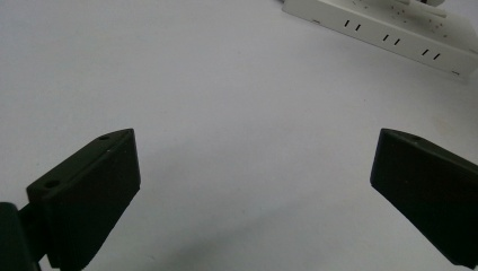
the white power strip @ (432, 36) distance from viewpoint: 24.7 cm.
